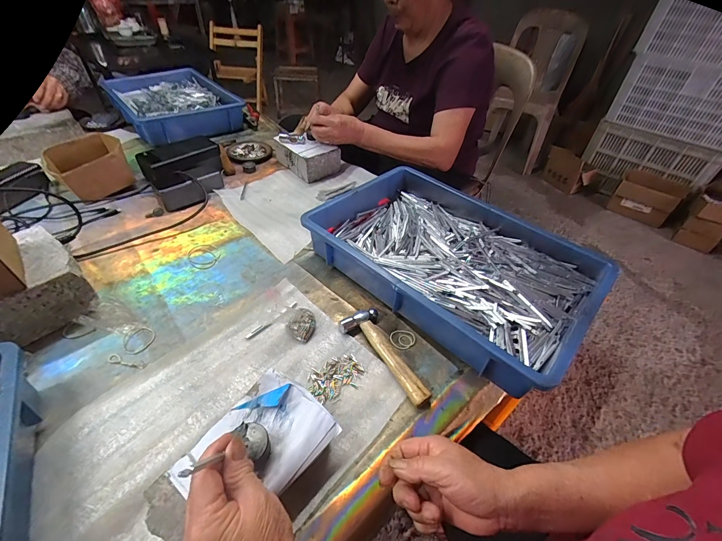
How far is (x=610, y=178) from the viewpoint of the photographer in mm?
1527

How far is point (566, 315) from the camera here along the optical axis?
455mm

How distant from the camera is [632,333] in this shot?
107.6 centimetres

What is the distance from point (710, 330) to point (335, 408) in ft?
4.412

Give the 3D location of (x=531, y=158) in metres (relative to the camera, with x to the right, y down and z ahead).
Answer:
(0.893, -0.587, 1.711)

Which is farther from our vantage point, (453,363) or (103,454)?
(453,363)

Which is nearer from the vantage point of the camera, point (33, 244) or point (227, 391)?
point (227, 391)

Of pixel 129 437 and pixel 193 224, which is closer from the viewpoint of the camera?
pixel 129 437

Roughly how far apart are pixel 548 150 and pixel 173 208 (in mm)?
1635

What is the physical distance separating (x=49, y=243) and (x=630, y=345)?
1463 mm

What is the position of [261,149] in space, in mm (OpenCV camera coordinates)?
(-257, -310, 837)

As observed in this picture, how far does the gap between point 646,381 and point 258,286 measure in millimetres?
1145

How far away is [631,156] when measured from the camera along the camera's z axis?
4.633ft

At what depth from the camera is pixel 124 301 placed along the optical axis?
0.488 meters

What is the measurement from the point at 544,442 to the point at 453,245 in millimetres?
666

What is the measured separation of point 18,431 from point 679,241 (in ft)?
6.369

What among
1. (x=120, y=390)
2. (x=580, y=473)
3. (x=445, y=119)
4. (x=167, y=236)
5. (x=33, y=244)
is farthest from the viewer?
(x=445, y=119)

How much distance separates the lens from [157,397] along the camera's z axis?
1.233 feet

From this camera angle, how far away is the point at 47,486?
1.023ft

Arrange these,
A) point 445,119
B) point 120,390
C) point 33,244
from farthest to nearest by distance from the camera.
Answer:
point 445,119 > point 33,244 > point 120,390

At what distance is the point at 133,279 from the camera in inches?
20.31

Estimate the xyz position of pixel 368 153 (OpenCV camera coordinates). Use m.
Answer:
(0.017, -0.283, 0.788)

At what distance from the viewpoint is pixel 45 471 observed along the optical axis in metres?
0.320
